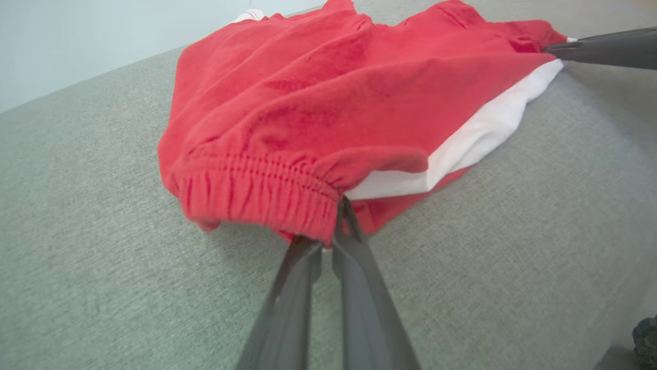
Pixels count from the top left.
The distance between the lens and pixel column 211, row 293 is 5 inches.
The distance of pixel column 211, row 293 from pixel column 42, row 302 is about 3 inches.
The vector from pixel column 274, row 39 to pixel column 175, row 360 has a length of 8 inches.
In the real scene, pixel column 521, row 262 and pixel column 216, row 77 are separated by 9 inches, point to point.
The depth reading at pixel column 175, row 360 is 4 inches.
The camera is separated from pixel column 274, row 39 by 8 inches.
